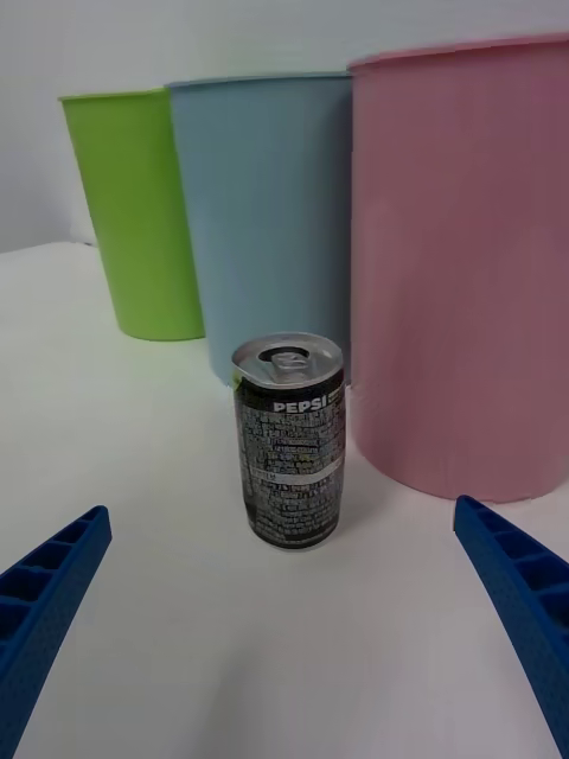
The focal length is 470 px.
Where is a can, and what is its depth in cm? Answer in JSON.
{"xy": [288, 439], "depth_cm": 21.4}
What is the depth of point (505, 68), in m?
0.16
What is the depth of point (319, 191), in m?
0.30
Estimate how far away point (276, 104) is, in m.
0.27
